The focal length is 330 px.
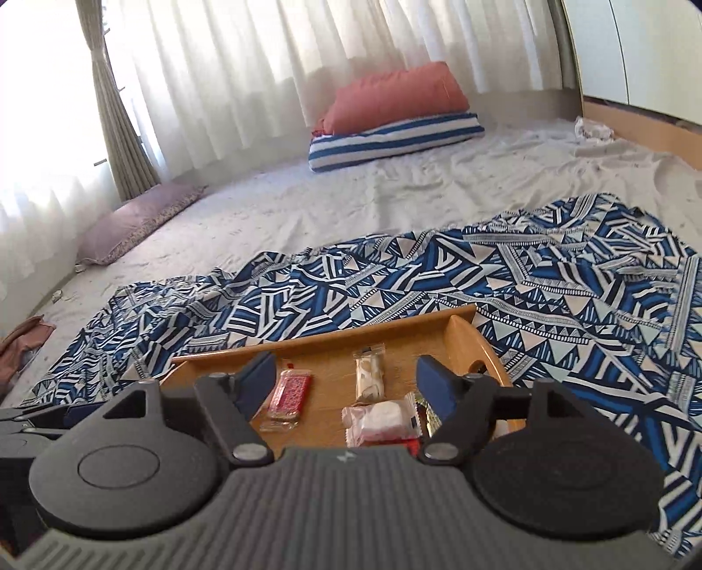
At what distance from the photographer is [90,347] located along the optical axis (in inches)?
19.12

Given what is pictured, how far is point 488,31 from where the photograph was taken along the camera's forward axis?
1.046m

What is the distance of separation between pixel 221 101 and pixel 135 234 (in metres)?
0.760

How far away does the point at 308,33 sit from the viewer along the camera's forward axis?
1159 millimetres

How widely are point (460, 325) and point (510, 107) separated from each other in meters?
1.407

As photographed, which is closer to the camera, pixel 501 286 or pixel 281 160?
pixel 501 286

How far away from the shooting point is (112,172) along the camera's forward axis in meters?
1.299

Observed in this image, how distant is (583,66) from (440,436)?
1.566 meters

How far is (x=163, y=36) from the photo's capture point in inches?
44.00

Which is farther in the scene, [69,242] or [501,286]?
[69,242]

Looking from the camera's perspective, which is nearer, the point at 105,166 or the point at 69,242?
the point at 69,242

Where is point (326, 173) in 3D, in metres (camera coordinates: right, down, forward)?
(-0.076, -0.376, 1.113)

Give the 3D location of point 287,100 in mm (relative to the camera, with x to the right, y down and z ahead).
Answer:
(-281, -834, 1339)

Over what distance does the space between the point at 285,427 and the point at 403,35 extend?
1.530 meters

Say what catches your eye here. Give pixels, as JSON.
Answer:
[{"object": "clear packet", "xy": [370, 373]}]

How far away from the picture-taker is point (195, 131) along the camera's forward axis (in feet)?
4.677

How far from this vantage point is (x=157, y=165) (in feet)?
4.943

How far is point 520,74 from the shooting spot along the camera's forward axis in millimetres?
1133
